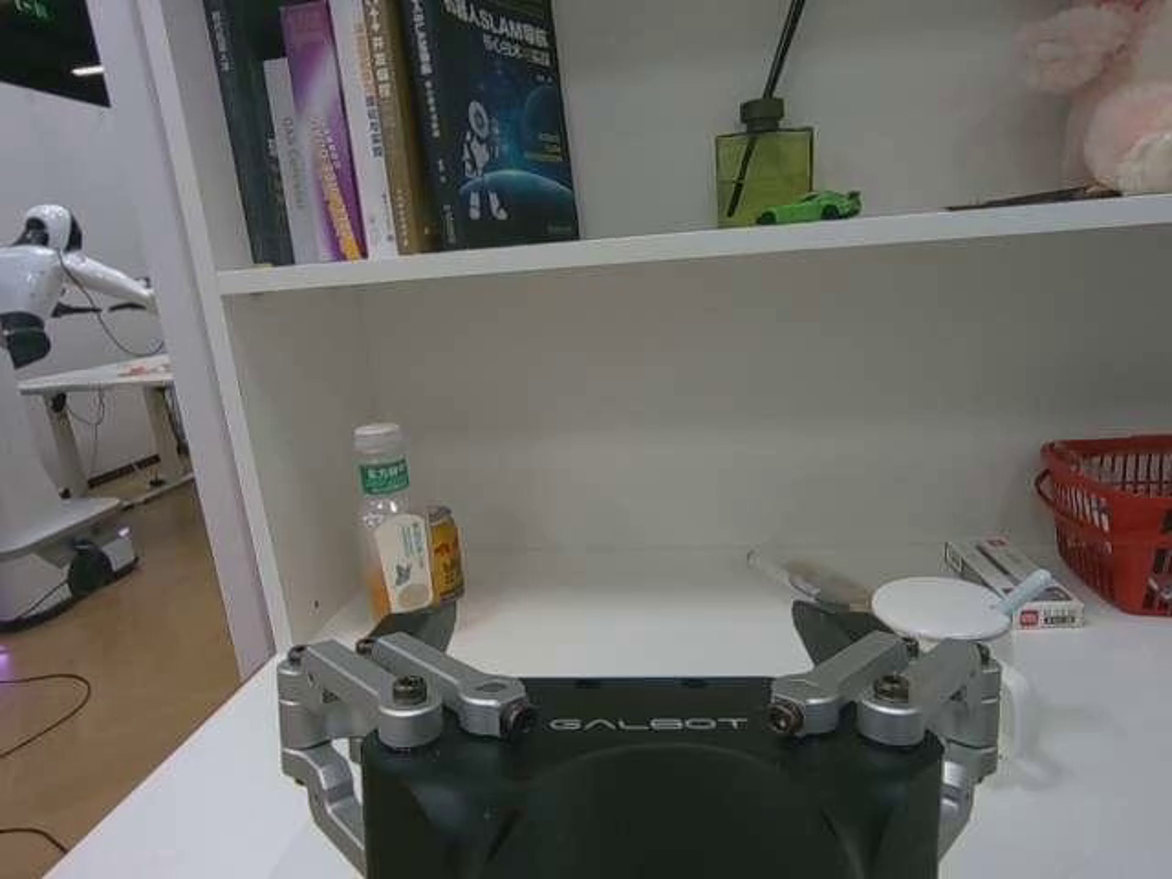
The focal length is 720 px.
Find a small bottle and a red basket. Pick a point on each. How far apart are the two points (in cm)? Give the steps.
Small bottle: at (775, 178), depth ≈ 66.0 cm
Red basket: at (1108, 493), depth ≈ 58.0 cm
Difference in the image plane ≈ 38.1 cm
Depth difference = 66.0 - 58.0 = 8.0 cm
Total distance = √(difference in the image plane² + depth difference²) = √(38.1² + 8.0²) = 38.9 cm
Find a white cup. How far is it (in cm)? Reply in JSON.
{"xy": [925, 608], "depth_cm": 45.2}
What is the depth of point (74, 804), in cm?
155.2
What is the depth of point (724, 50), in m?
0.669
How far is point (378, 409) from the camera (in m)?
0.814
